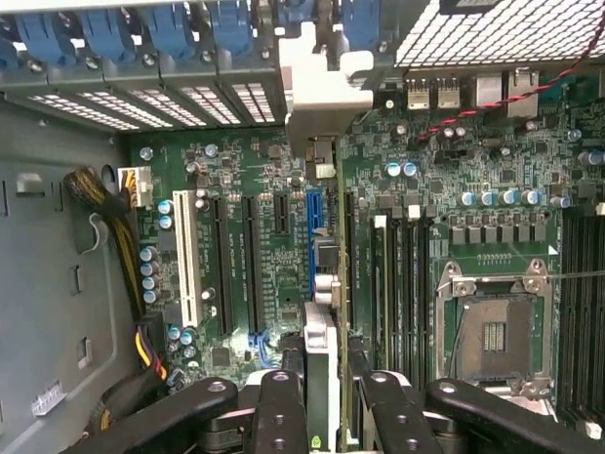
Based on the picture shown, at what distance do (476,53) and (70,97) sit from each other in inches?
7.21

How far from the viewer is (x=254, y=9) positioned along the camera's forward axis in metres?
0.13

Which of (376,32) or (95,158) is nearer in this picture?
(376,32)

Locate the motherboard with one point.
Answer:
(232, 168)

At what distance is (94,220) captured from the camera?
20.0cm

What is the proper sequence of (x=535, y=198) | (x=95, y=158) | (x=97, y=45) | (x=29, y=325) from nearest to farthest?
(x=97, y=45)
(x=29, y=325)
(x=95, y=158)
(x=535, y=198)

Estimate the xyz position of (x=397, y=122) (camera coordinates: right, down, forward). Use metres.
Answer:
(0.060, -0.065, 0.242)

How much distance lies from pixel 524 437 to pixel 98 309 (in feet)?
0.68

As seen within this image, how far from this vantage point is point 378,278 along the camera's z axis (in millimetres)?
238

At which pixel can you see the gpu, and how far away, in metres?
(320, 354), 0.131 metres

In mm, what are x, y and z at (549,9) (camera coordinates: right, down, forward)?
(92, -81, 143)

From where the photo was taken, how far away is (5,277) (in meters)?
0.15

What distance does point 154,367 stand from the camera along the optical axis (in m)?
0.21

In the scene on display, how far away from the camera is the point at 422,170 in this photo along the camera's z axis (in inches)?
9.63

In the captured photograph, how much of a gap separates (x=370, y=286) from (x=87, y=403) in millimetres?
174

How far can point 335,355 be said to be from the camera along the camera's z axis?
0.13 metres

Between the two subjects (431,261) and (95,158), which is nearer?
(95,158)

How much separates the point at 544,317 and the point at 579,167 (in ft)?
0.33

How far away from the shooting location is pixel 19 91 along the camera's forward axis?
0.14 m
